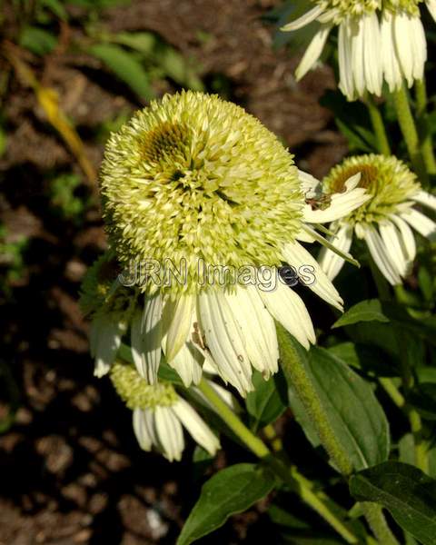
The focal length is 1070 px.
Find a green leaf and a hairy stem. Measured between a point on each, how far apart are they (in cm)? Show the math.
Green leaf: pixel (343, 407), depth ≈ 37.5 cm
Hairy stem: pixel (410, 133), depth ≈ 39.7 cm
Offset across the image ≈ 10.2 cm
Depth offset = 39.7 - 37.5 = 2.2 cm
Total distance = √(offset across the image² + depth offset²) = √(10.2² + 2.2²) = 10.4 cm
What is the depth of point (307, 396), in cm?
32.0
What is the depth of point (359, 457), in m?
0.37
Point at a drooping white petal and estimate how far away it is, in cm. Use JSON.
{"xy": [224, 340], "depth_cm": 30.8}
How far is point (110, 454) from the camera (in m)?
0.53
